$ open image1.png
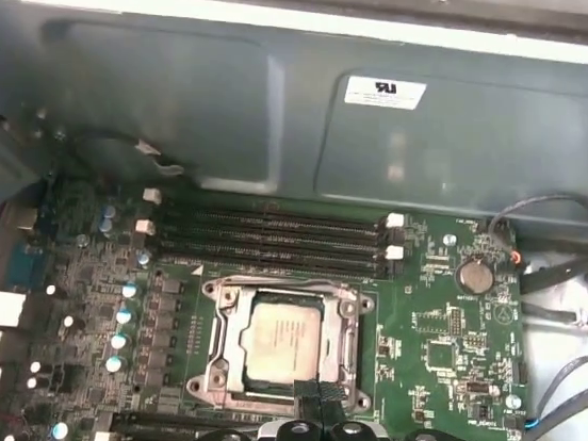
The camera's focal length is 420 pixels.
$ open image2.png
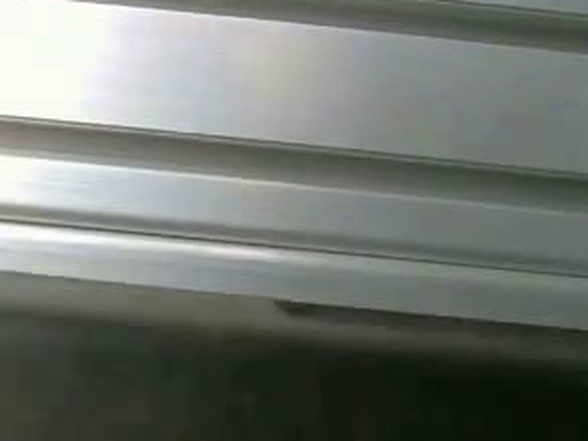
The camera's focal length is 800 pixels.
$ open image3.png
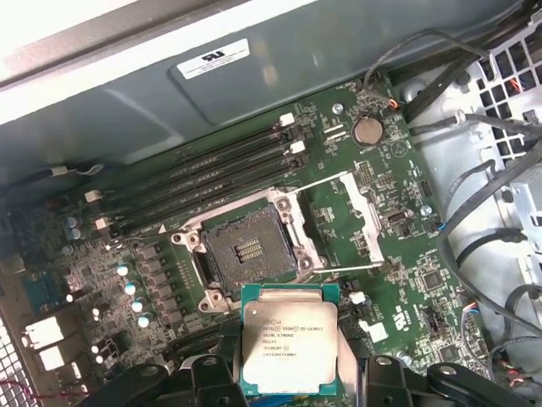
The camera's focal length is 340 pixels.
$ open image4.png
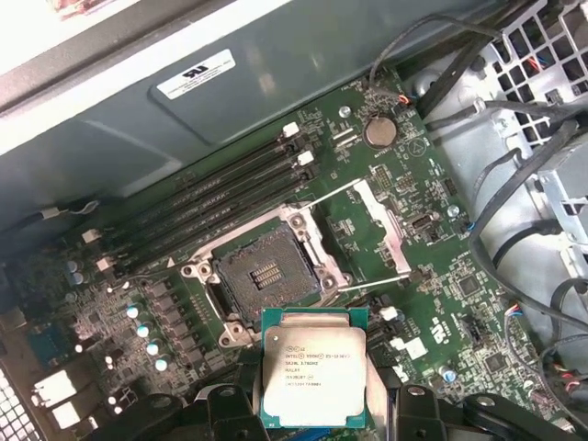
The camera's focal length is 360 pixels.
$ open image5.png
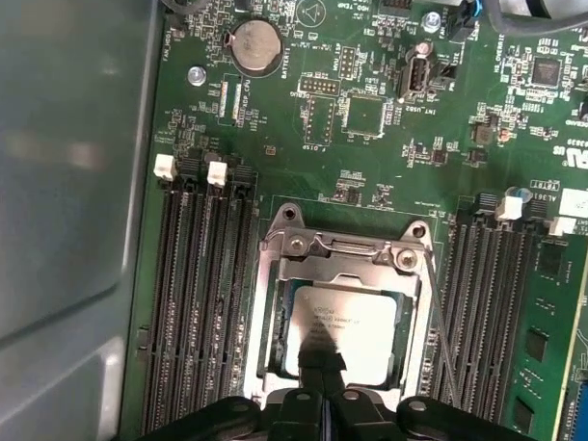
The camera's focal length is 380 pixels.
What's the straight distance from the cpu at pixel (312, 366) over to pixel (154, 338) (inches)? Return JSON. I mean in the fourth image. {"result_in": 6.0}
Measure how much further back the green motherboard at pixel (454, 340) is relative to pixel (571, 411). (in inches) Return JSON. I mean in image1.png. {"result_in": 2.2}
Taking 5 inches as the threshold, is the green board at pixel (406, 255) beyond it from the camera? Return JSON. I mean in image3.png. {"result": true}
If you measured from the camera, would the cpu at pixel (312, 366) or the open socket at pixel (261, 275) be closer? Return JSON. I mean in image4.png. {"result": "cpu"}
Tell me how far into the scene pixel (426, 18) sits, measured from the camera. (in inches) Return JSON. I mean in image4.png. {"result_in": 8.0}
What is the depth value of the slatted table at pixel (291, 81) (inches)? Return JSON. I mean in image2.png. {"result_in": 8.1}
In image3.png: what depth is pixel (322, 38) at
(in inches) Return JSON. {"result_in": 6.3}
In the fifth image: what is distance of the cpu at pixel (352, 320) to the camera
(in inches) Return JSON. {"result_in": 6.3}
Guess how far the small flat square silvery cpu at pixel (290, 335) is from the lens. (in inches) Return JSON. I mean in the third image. {"result_in": 5.8}
